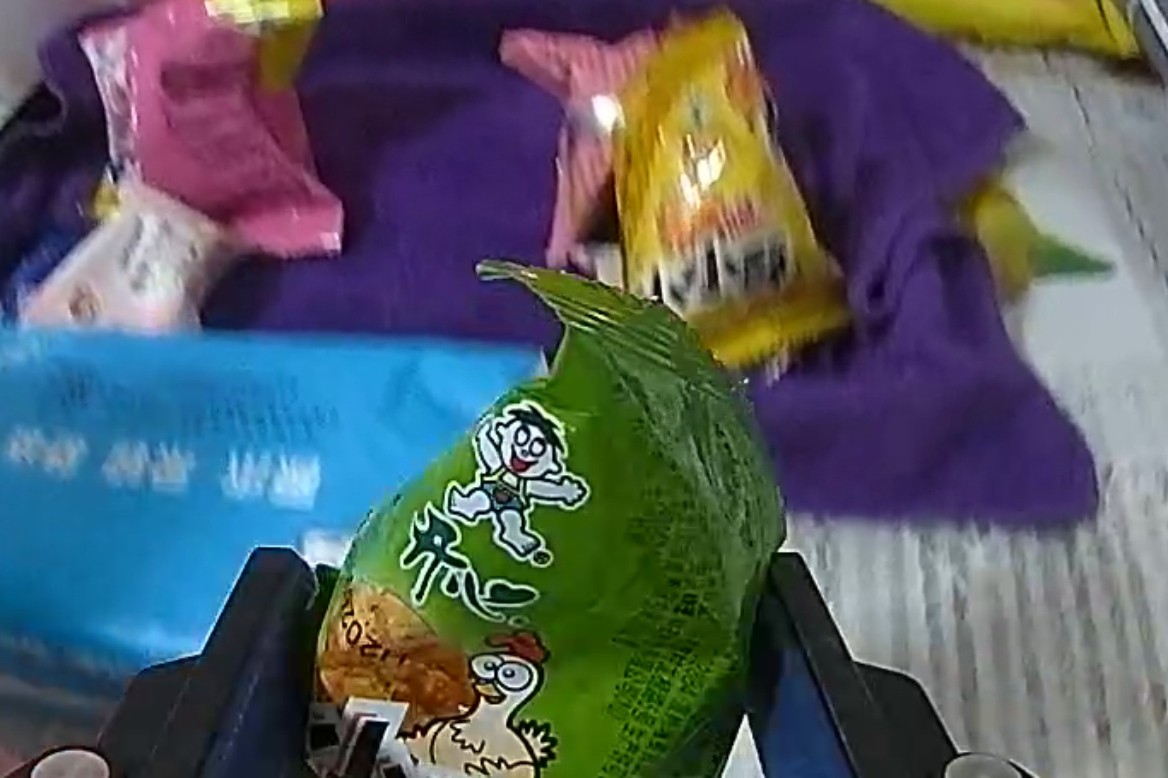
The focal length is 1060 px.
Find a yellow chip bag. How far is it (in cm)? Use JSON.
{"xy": [720, 245], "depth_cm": 24.6}
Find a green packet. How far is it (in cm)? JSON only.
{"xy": [539, 623], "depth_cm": 9.2}
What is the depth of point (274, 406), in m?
0.216
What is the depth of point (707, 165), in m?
0.245
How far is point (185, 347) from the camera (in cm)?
23.3
